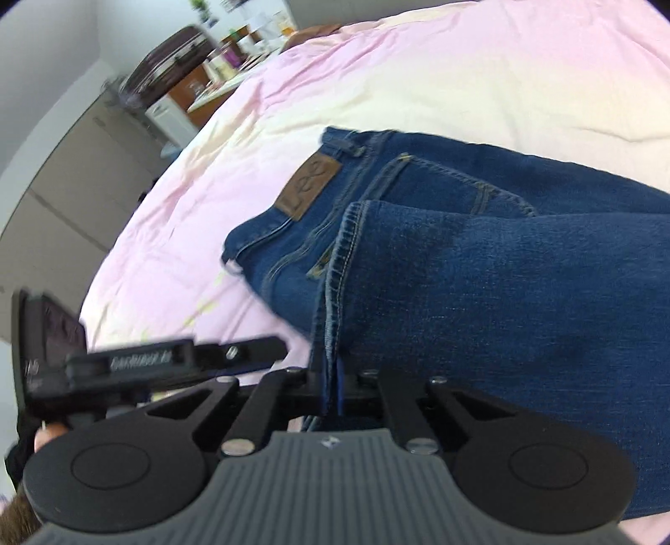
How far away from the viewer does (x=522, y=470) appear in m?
0.045

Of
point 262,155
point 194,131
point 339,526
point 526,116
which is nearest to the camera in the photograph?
point 339,526

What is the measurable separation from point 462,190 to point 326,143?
0.529ft

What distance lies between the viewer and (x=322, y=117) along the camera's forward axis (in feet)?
1.377

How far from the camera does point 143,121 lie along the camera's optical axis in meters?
2.142

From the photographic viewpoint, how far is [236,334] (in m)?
0.313

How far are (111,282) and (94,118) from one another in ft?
8.366

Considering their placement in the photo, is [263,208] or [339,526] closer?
[339,526]

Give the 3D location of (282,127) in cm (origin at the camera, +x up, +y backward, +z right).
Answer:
(25.2, -47.2, -7.8)

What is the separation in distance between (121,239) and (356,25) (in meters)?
0.759

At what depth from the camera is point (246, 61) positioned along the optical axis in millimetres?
1129

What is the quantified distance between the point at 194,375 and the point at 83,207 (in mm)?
2899

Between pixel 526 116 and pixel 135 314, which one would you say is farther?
pixel 135 314

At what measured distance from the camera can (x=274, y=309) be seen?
0.275m

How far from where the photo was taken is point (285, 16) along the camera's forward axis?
0.978 meters

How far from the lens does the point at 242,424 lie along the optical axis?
6.4 cm

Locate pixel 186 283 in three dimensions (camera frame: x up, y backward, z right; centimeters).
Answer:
(-0.2, -39.2, -19.0)

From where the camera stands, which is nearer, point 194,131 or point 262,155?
point 262,155

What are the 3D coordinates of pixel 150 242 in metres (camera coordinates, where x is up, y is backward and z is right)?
(0.072, -0.516, -0.330)

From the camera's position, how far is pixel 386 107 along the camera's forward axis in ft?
1.185

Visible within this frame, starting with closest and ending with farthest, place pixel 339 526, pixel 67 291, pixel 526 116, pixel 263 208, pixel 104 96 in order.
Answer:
pixel 339 526, pixel 526 116, pixel 263 208, pixel 104 96, pixel 67 291

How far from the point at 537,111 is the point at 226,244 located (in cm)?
36.8

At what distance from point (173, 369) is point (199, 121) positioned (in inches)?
62.93
